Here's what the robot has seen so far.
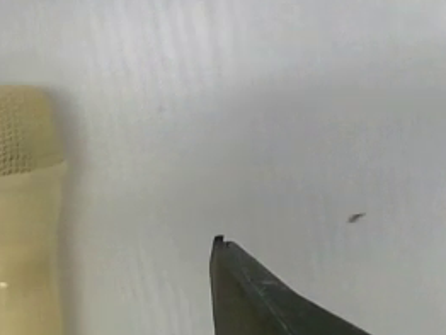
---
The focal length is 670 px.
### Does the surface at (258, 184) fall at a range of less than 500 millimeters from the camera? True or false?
True.

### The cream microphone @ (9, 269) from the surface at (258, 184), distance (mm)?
Measured in 3D, the distance from the cream microphone @ (9, 269) to the surface at (258, 184) is 98 millimeters.

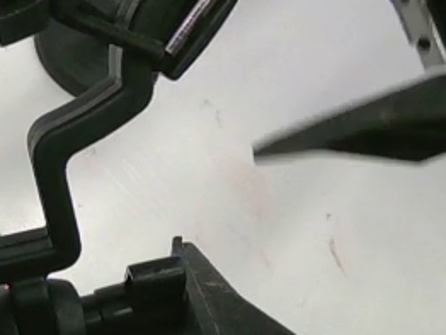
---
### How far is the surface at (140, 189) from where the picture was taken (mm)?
Looking through the camera, the surface at (140, 189) is about 514 millimeters away.

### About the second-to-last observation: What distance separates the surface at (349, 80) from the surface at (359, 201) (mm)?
The real-world distance between the surface at (349, 80) and the surface at (359, 201) is approximately 45 millimeters.

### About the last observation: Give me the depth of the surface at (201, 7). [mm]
The distance between the lens and the surface at (201, 7) is 97 millimeters.

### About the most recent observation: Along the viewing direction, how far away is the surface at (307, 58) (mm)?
From where the picture was taken, the surface at (307, 58) is about 696 millimeters away.

